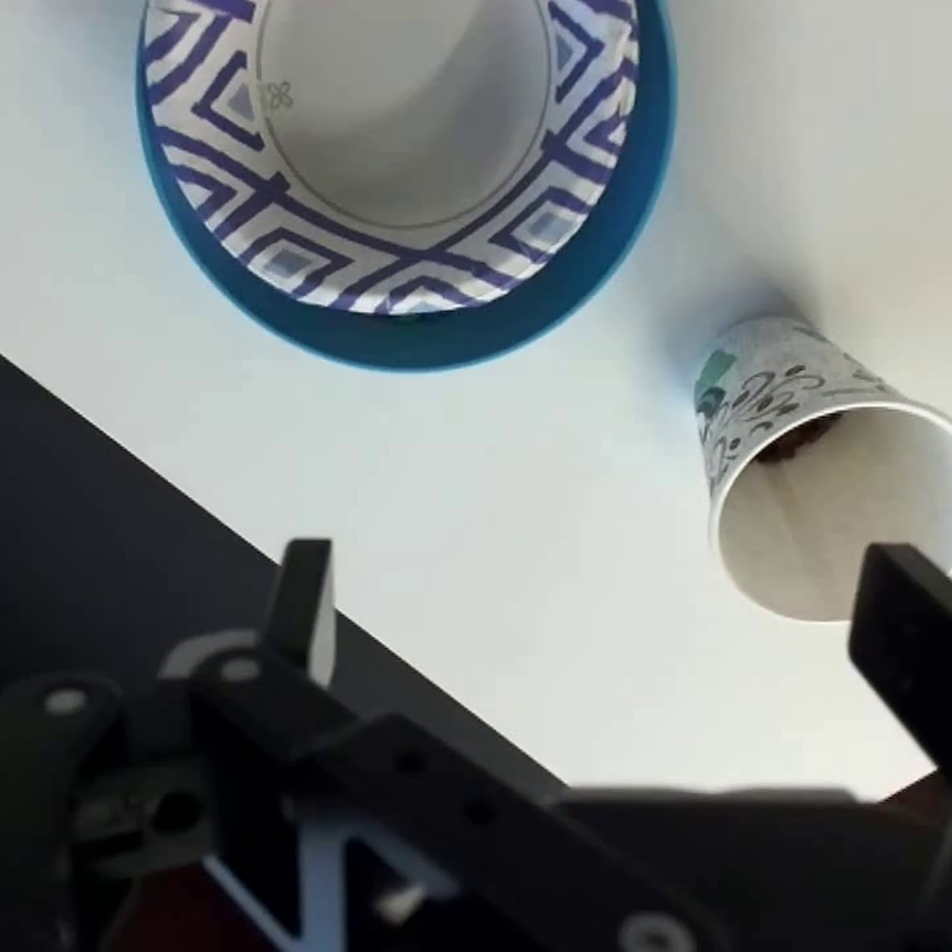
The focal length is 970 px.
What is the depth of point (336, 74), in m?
0.33
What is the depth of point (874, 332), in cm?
40.2
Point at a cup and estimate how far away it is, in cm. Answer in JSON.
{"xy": [844, 467], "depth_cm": 38.4}
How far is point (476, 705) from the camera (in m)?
0.52
